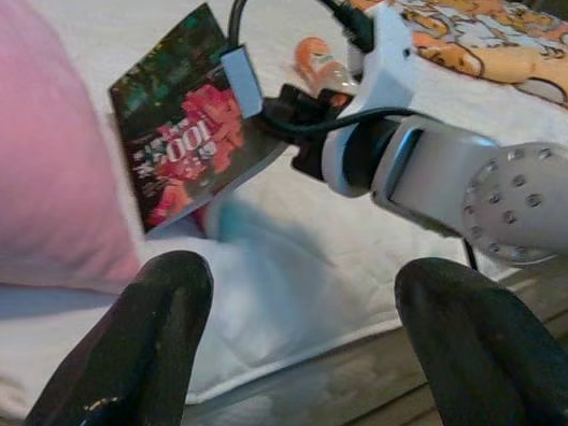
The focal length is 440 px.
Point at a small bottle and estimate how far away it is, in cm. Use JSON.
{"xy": [316, 65], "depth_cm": 68.2}
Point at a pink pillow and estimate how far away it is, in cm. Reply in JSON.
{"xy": [20, 208], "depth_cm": 24.4}
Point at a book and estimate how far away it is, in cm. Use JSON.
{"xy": [190, 147], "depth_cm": 35.9}
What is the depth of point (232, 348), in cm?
36.6
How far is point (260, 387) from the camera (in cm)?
40.2
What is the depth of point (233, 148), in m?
0.329
